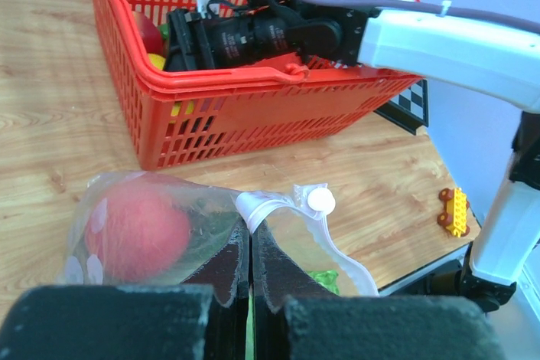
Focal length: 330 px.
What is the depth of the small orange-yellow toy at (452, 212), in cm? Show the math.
Real span ≈ 5.1 cm
Endpoints: (442, 212), (466, 212)
Span in the image = 466 - 442 = 24 px
Distance from the camera = focal length · real span / span in the image = 330 · 5.1 / 24 = 70.1 cm
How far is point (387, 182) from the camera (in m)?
0.662
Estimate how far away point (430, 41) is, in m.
0.303
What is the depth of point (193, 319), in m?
0.032
